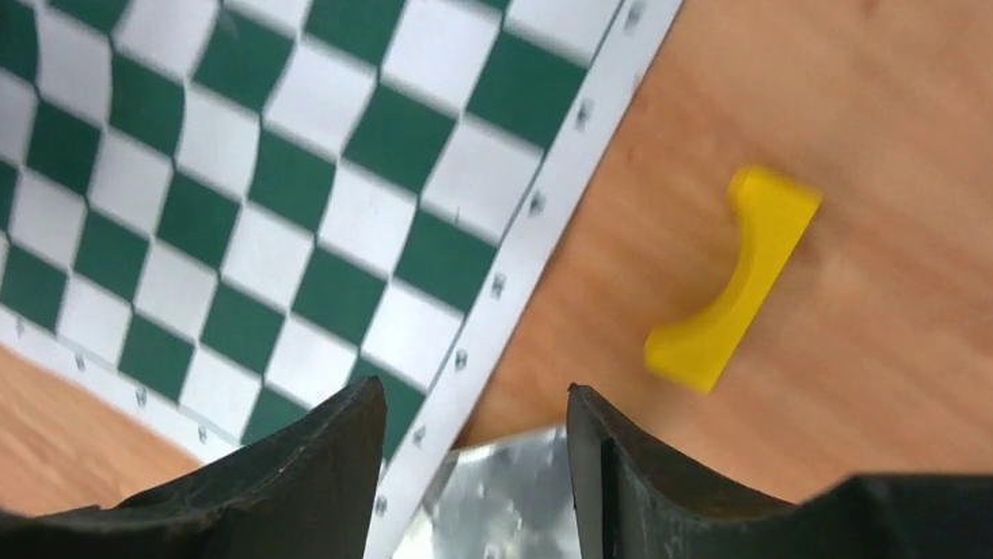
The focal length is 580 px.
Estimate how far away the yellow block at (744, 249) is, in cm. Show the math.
True size ≈ 7.6 cm
Edge pixels: (677, 379), (783, 177)
Size in pixels = √((783 − 677)² + (379 − 177)²) = 228 px
Distance from the camera = focal length × true size / size in pixels = 580 × 7.6 / 228 = 19.3 cm
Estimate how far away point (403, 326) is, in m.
0.251
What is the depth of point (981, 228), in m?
0.199
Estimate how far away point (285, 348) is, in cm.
26.6
